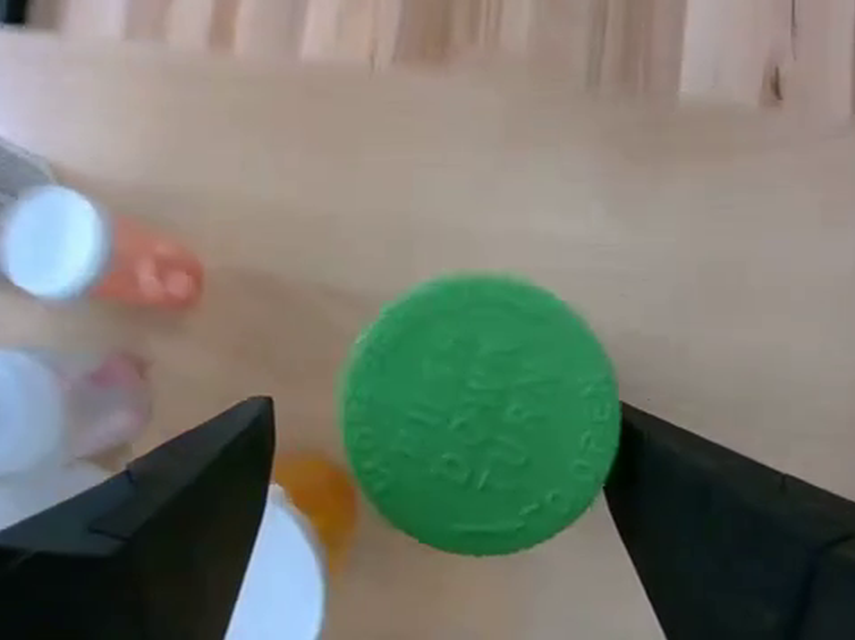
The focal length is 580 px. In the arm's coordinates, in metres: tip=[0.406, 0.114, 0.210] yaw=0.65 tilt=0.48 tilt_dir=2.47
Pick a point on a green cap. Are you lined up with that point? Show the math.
Green cap: pixel (480, 438)
Where the gripper would land: (447, 427)
Gap right in the picture ~ 0.006 m
Gap up in the picture ~ 0.001 m
Picture right, in the arm's axes = (cos(yaw), sin(yaw)) = (cos(0.65), sin(0.65)) = (0.796, 0.605)
Picture up, in the arm's axes = (-sin(yaw), cos(yaw)) = (-0.605, 0.796)
Move = gap right * picture right + gap up * picture up = 0.006 * (0.796, 0.605) + 0.001 * (-0.605, 0.796) = (0.004, 0.004) m
Target = tip + move = (0.406, 0.114) + (0.004, 0.004) = (0.410, 0.118) m
Distance to move = sqrt(0.004**2 + 0.004**2) = 0.006 m
Lined up (within 0.02 m)? 0.006 < 0.02, so yes
